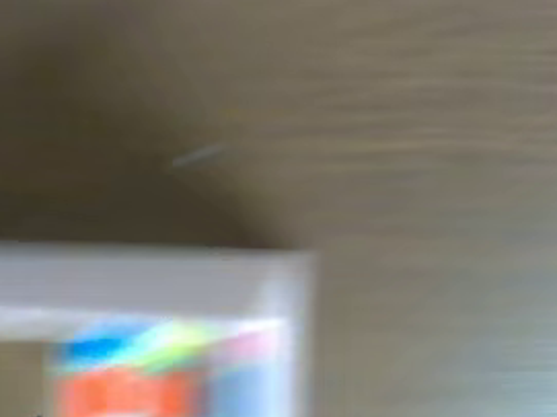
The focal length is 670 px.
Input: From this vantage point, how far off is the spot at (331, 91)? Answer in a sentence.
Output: From where the picture was taken, the spot at (331, 91) is about 23.6 cm away.
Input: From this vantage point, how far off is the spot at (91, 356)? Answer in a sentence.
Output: From where the picture was taken, the spot at (91, 356) is about 19.4 cm away.
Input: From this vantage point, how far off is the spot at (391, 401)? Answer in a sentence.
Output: From where the picture was taken, the spot at (391, 401) is about 24.4 cm away.
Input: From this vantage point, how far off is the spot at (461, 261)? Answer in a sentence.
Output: From where the picture was taken, the spot at (461, 261) is about 23.6 cm away.
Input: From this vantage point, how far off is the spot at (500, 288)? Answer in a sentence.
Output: From where the picture was taken, the spot at (500, 288) is about 23.6 cm away.
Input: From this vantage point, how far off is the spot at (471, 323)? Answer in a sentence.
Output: From where the picture was taken, the spot at (471, 323) is about 23.8 cm away.
